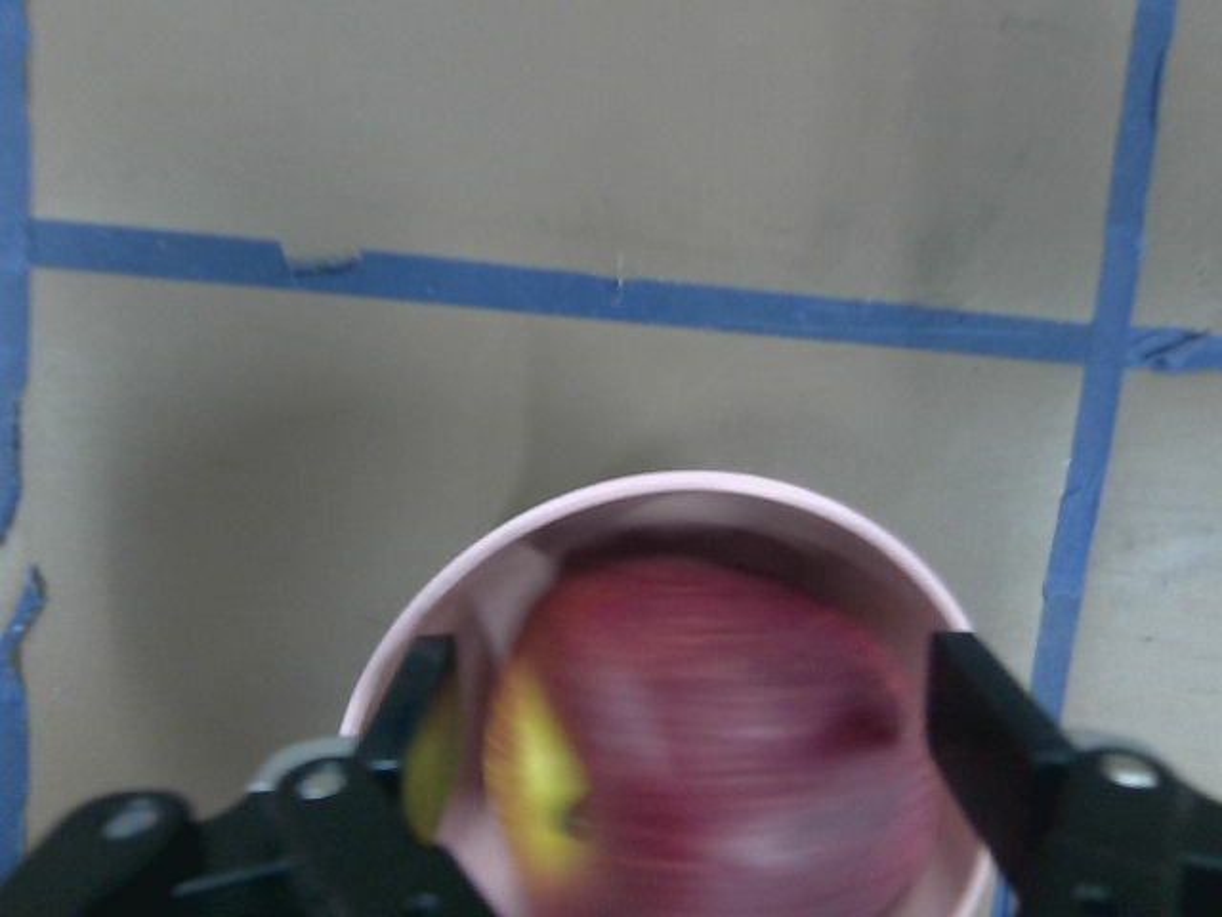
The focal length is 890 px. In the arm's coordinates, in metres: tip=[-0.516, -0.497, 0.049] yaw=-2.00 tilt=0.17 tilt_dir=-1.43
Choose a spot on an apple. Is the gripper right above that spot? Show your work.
Apple: at (707, 740)
Where the gripper would land: (691, 672)
Error right in the image ≈ 0.001 m
Error up in the image ≈ -0.009 m
Image right, in the arm's axes = (cos(yaw), sin(yaw)) = (cos(-2.00), sin(-2.00)) = (-0.416, -0.909)
Image up, in the arm's axes = (-sin(yaw), cos(yaw)) = (0.909, -0.416)
Move = error right · image right + error up · image up = 0.001 · (-0.416, -0.909) + (-0.009) · (0.909, -0.416) = (-0.009, 0.003) m
New position = tip + move = (-0.516, -0.497) + (-0.009, 0.003) = (-0.525, -0.494) m
Length of the move = √((-0.009)² + 0.003²) = 0.009 m
Lined up (within 0.02 m)? 0.009 < 0.02, so yes
